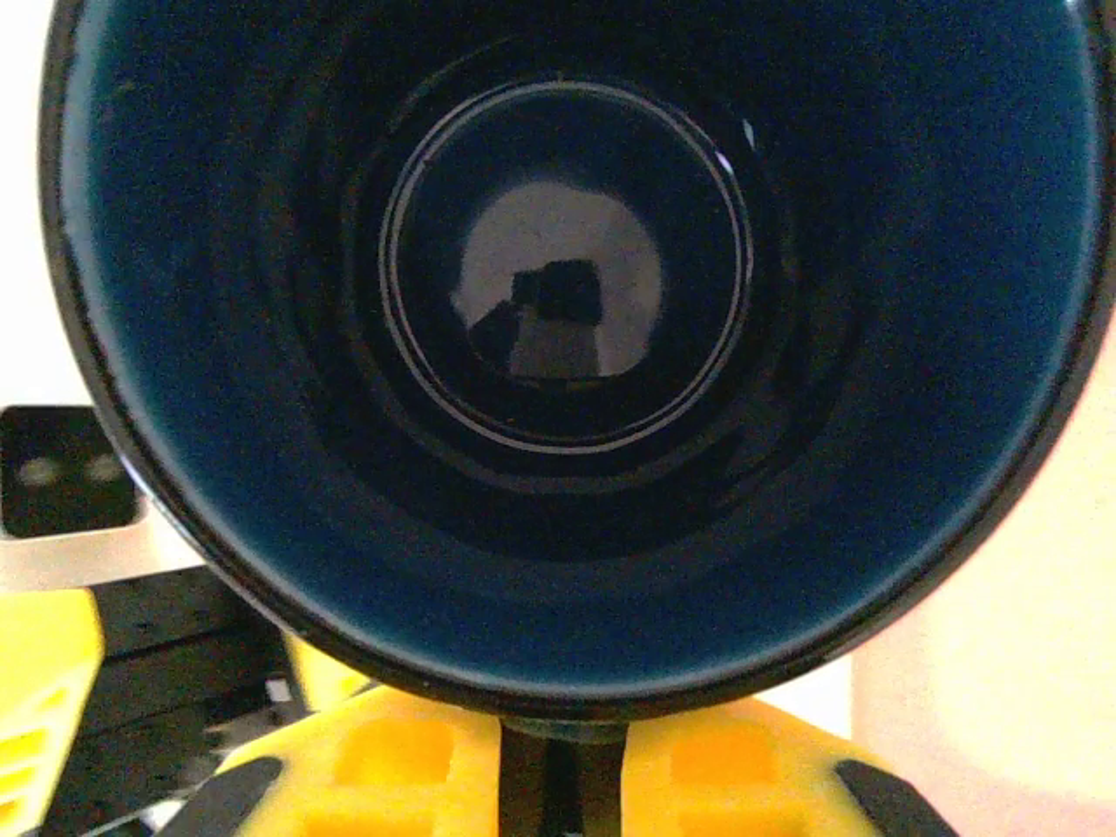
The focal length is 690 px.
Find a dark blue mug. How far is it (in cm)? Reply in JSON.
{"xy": [583, 356], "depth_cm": 12.7}
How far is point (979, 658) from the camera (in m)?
0.297
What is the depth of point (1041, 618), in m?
0.282
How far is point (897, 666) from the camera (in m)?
0.323
